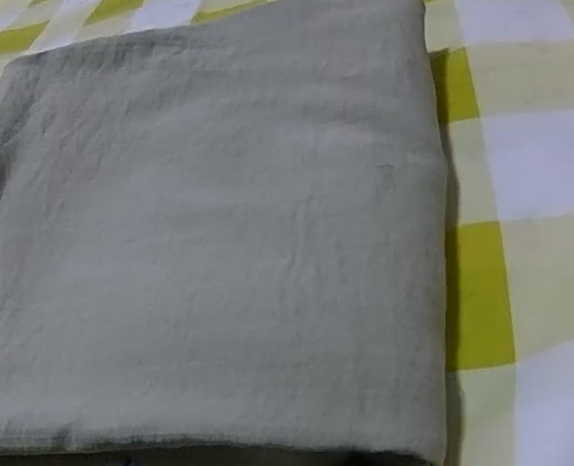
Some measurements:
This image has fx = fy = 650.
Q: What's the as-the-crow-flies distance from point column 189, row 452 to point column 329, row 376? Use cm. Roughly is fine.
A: 4 cm
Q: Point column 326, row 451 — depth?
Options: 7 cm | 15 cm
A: 15 cm
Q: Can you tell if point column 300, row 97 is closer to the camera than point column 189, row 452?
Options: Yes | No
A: No
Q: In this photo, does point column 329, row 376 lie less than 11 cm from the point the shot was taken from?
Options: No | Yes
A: No
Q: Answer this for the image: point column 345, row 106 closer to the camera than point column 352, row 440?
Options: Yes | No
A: No
